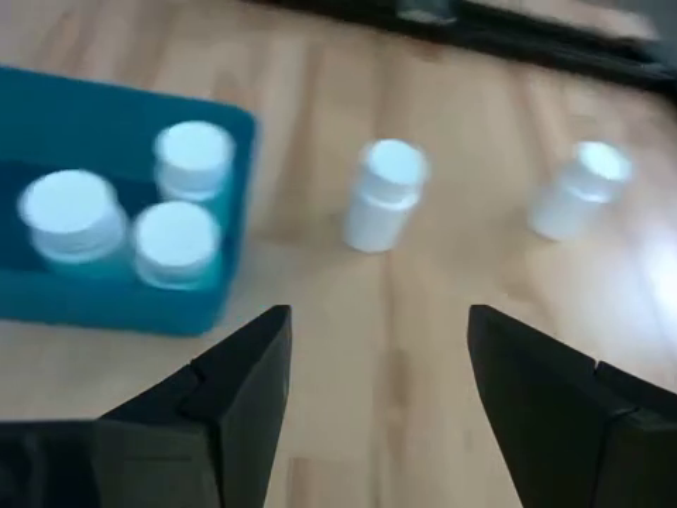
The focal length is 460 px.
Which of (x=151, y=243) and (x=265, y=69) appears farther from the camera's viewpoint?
(x=265, y=69)

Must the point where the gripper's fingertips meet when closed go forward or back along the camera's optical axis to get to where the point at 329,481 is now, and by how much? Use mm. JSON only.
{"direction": "forward", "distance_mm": 124}

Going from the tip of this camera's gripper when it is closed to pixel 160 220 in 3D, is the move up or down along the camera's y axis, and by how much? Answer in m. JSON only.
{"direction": "up", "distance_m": 0.033}

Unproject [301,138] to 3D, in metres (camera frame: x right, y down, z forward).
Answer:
(-0.029, -0.090, 0.359)

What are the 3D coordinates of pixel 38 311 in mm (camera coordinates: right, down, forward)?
(-150, 29, 231)

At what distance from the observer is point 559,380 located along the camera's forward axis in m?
0.07

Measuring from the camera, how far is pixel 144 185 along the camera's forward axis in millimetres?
304

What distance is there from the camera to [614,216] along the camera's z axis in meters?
0.39

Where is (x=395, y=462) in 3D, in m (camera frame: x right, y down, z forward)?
(0.031, 0.111, 0.244)

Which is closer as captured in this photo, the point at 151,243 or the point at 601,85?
the point at 151,243

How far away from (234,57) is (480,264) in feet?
0.89

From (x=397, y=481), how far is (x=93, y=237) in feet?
0.63

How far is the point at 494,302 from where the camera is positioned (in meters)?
0.31

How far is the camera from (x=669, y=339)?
326mm

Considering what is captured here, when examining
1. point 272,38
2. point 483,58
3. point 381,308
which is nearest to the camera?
point 381,308

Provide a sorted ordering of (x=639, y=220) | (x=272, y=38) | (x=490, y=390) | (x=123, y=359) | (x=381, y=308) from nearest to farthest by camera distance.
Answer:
(x=490, y=390)
(x=123, y=359)
(x=381, y=308)
(x=639, y=220)
(x=272, y=38)

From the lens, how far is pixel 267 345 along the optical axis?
3.30 inches

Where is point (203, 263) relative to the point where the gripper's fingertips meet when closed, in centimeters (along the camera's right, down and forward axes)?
(-7.3, -1.4, 9.9)

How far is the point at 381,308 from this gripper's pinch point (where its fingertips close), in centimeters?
18.5

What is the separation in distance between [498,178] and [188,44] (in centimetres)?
28.8

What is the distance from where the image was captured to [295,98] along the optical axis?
0.38 meters

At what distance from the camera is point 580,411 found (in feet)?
0.21

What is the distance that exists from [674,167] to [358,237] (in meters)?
0.36

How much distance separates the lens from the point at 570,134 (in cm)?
43.6

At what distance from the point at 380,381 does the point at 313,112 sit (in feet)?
0.74

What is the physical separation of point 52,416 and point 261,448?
0.20m

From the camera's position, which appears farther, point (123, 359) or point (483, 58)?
point (483, 58)
